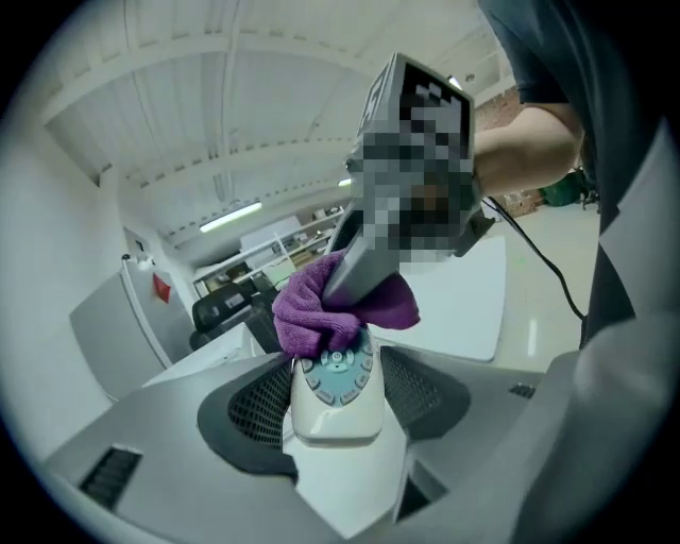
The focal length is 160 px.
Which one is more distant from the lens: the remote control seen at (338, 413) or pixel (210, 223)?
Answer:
I think pixel (210, 223).
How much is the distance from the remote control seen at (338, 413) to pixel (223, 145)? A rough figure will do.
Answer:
About 264 cm.
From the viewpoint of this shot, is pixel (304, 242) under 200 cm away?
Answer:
no
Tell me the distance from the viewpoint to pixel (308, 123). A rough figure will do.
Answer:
Approximately 194 cm.
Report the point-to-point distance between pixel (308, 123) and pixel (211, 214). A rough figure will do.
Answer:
Roughly 256 cm in a straight line.
